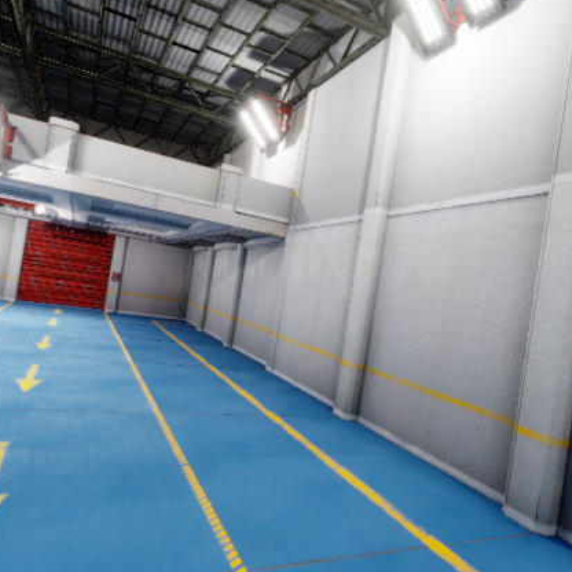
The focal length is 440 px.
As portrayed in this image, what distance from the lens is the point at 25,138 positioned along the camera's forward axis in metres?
9.69

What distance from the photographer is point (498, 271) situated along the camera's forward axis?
6.17 meters

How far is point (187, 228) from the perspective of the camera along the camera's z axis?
14521 mm

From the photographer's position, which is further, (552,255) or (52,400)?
(52,400)

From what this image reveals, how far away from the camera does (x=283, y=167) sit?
14.0m

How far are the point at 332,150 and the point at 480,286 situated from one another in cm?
590

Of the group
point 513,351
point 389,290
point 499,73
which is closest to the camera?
point 513,351

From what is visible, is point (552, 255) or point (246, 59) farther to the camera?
point (246, 59)

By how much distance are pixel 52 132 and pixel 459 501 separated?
34.7 ft

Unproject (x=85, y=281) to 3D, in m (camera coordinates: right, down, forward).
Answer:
(-9.72, -0.24, 21.15)

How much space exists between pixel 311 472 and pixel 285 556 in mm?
1935

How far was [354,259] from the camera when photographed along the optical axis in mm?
9380

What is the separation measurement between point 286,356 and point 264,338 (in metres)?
2.05

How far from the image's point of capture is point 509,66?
6.52m

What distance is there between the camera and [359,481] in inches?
221

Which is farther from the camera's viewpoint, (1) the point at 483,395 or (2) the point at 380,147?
(2) the point at 380,147

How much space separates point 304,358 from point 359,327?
2.54m

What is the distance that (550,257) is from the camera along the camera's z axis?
529 cm

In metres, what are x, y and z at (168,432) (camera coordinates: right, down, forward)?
(-1.69, 2.09, 6.25)

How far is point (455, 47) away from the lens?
758cm

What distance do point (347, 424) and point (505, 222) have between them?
14.5ft

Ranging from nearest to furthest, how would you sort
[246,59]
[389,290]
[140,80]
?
[389,290]
[246,59]
[140,80]

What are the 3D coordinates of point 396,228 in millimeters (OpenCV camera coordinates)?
(2062, -1069, 8270)
